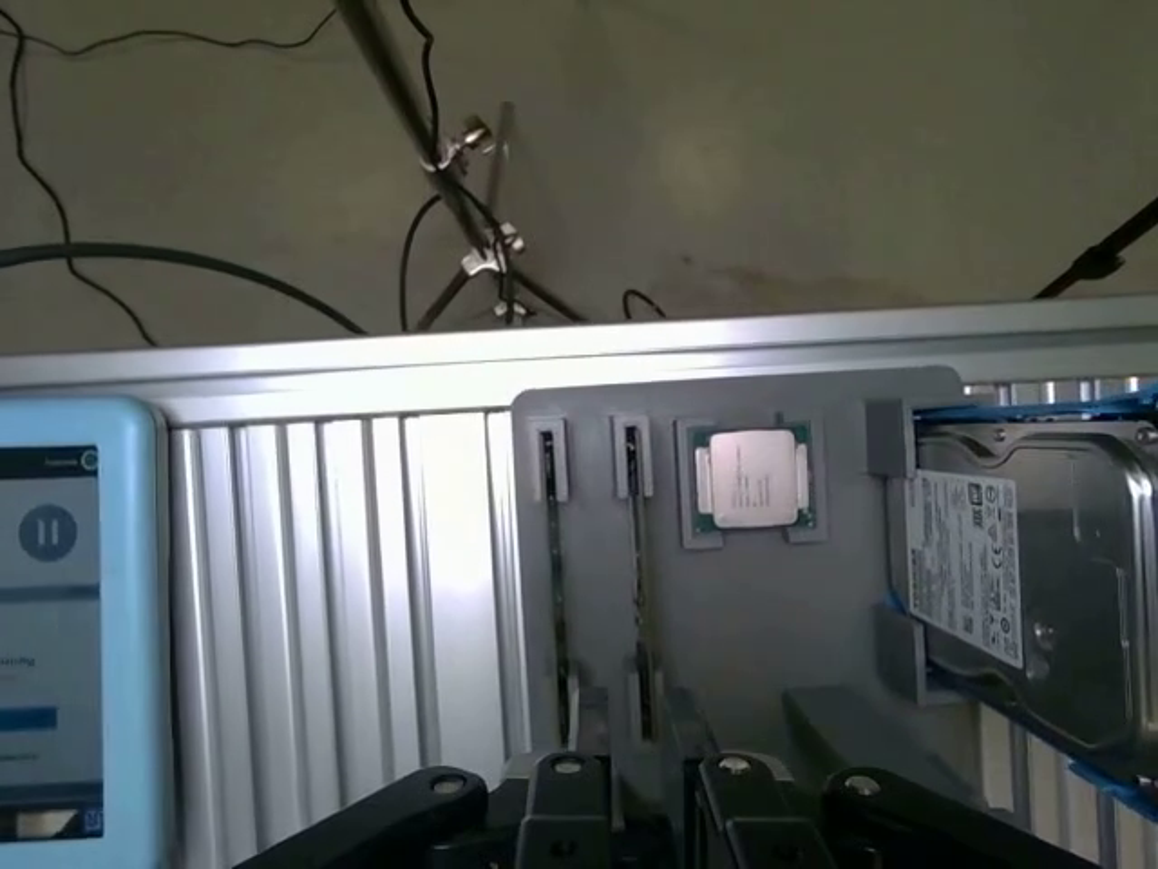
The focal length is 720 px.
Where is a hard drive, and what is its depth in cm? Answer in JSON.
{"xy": [1032, 578], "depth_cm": 22.0}
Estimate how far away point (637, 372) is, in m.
0.331
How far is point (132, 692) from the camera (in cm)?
29.4
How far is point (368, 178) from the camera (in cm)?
116.1
